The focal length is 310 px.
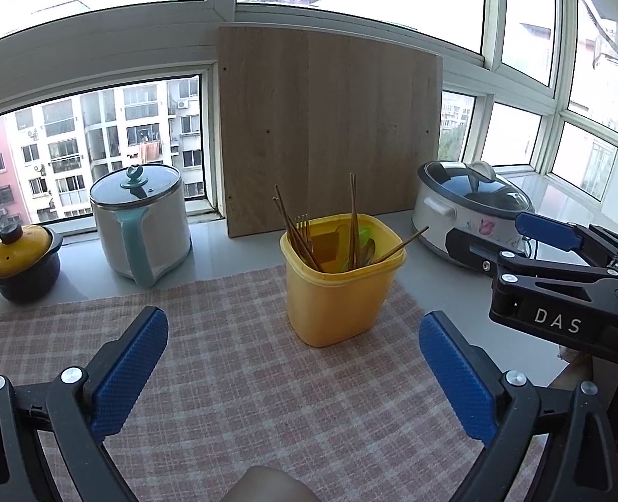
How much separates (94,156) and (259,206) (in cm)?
38.3

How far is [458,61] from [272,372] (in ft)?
2.92

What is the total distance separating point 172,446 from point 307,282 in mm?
243

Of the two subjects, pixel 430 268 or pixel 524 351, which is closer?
pixel 524 351

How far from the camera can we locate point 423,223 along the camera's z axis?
1.953ft

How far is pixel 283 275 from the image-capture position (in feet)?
1.71

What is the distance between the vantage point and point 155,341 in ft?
0.33

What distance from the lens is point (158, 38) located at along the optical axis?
0.39 meters

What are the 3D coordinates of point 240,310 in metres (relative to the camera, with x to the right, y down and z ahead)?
(-0.101, 0.090, 0.446)

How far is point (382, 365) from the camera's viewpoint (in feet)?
1.27

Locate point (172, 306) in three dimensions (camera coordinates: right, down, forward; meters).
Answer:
(-0.206, 0.087, 0.432)

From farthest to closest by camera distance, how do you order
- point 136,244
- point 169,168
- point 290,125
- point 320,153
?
point 320,153
point 290,125
point 169,168
point 136,244

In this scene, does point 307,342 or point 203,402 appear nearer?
point 203,402

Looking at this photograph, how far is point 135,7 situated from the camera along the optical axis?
344 mm

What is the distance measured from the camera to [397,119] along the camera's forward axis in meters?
0.64

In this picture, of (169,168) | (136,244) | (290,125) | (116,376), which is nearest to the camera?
(116,376)

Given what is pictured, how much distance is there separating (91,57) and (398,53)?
63.1cm

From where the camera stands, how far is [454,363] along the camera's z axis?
89 mm

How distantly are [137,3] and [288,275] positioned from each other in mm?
549

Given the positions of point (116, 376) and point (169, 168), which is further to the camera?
point (169, 168)

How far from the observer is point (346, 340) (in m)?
0.42

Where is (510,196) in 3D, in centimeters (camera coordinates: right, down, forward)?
(42.5, -10.3, 53.7)

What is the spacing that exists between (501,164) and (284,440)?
55.82 inches
